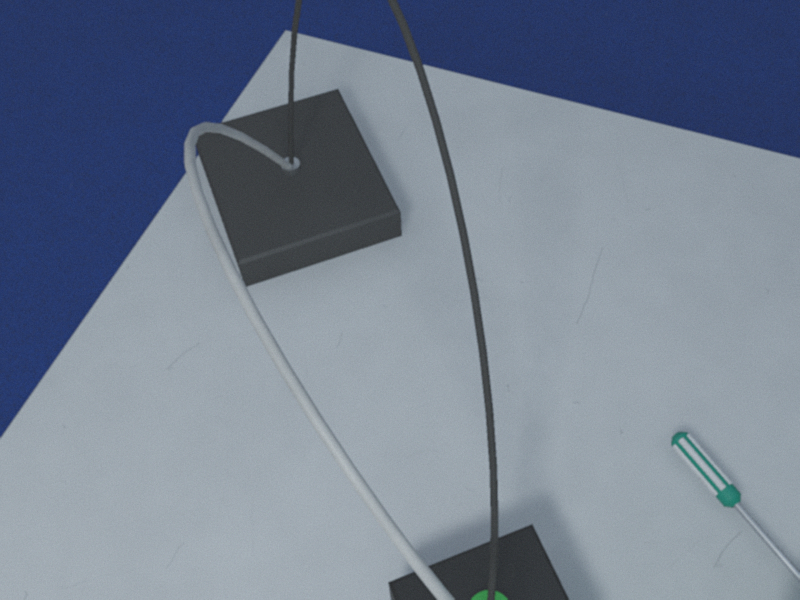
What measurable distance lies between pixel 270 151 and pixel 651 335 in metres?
0.273

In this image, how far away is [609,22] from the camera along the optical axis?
171.6 centimetres

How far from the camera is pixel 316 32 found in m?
1.725

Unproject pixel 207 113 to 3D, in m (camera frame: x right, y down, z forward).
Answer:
(-0.360, -0.349, 1.609)

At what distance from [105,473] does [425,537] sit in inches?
7.61

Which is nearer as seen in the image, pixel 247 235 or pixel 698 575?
pixel 698 575

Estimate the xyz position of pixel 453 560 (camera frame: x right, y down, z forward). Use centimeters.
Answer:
(2.7, 12.9, 42.7)

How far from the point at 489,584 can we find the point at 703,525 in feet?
0.492

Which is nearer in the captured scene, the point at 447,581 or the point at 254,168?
the point at 447,581

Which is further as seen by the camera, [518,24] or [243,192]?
[518,24]

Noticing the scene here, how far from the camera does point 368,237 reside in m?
0.585

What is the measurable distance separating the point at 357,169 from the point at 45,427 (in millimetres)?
262

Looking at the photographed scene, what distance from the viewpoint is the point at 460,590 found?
419 millimetres

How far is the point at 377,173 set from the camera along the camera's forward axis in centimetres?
59.4

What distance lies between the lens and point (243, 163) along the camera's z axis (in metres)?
0.602

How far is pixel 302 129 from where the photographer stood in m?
0.619

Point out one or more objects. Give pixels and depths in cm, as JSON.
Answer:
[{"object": "screwdriver", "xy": [723, 489], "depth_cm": 48.1}]

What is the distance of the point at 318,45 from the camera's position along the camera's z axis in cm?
71.2
